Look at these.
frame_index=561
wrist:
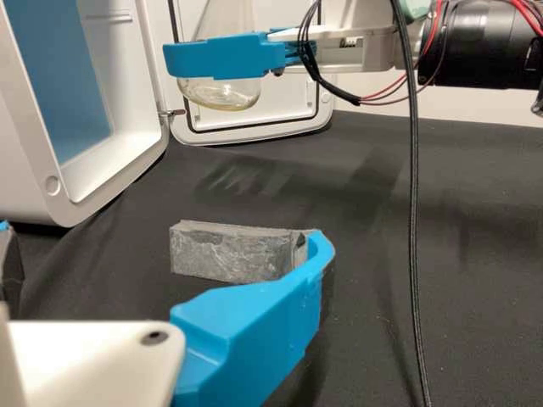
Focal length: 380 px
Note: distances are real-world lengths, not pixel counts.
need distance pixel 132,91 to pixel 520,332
52.7 centimetres
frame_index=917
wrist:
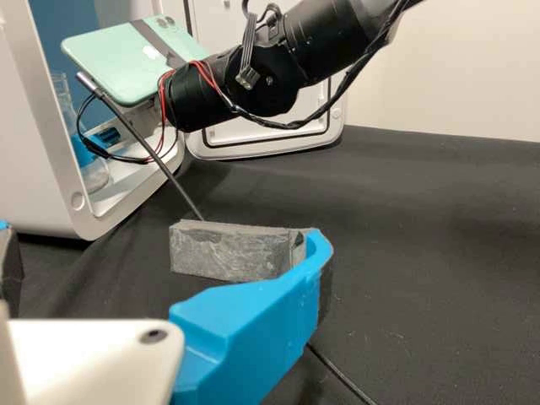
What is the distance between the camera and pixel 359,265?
36.4 centimetres
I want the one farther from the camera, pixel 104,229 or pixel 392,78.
Pixel 392,78
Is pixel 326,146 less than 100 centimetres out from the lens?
Yes
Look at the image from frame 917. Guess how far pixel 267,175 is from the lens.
56.0 centimetres
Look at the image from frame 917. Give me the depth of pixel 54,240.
42.3 centimetres
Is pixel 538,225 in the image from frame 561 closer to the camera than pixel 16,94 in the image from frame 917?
No
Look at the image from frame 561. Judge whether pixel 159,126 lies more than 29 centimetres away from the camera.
Yes
